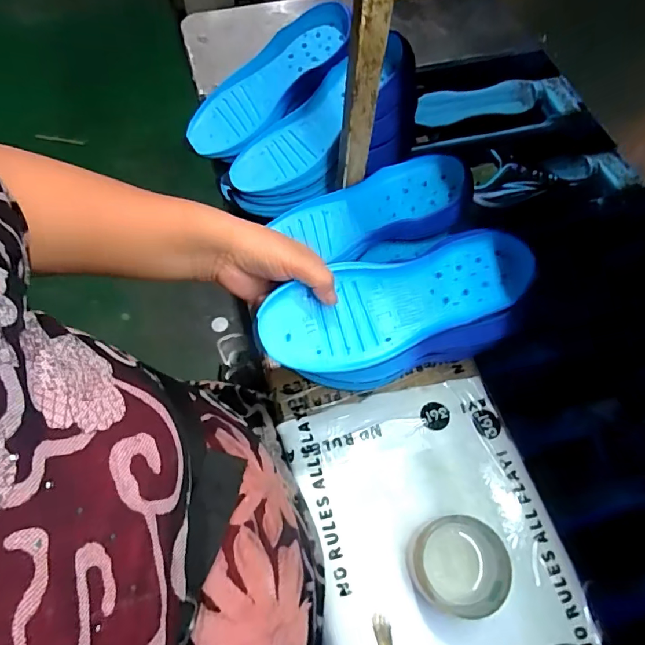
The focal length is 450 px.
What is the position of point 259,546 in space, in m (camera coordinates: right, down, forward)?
(-0.044, 0.156, 0.315)

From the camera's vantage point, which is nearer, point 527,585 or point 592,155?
point 527,585

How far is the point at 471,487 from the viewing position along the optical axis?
480 millimetres

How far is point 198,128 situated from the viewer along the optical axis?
61.7 cm

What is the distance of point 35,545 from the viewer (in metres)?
0.170

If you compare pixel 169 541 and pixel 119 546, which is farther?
pixel 169 541

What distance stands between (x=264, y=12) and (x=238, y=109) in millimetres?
359

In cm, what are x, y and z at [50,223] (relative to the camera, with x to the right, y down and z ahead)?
(-21.1, -7.7, 35.1)

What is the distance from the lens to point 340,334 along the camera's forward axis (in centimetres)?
41.0

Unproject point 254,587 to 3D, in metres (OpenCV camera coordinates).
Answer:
(-0.045, 0.174, 0.299)

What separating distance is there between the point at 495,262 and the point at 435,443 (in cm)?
20.7

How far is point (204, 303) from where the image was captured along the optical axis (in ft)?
4.325

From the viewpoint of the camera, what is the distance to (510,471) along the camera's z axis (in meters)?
0.491

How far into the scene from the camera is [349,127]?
0.451 m

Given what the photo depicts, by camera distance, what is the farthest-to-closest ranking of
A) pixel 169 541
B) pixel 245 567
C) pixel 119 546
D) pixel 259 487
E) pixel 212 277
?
1. pixel 212 277
2. pixel 259 487
3. pixel 245 567
4. pixel 169 541
5. pixel 119 546

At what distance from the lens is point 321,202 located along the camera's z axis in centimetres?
53.2

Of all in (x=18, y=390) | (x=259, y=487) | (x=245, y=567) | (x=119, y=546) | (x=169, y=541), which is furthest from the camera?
(x=259, y=487)

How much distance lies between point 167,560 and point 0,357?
12.5cm

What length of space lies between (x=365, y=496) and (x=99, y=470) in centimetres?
33.0

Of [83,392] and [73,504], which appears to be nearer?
[73,504]

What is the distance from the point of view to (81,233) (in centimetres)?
36.0

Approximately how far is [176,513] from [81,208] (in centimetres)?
25.1

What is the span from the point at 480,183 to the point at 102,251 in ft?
1.803
